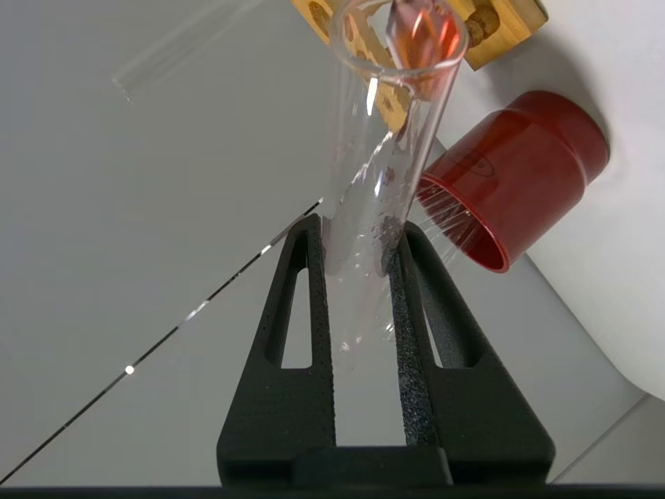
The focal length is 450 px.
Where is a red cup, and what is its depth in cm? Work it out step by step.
Pixel: (515, 172)
Edges: (449, 236), (581, 109)
Apparent size = sqrt((581 - 449)**2 + (236 - 109)**2) = 183 px
Real size ~ 11.0 cm
Depth = focal length * real size / apparent size = 450 * 11.0 / 183 = 27.0 cm
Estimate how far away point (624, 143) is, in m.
0.245
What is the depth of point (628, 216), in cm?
28.7
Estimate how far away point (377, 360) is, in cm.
47.4
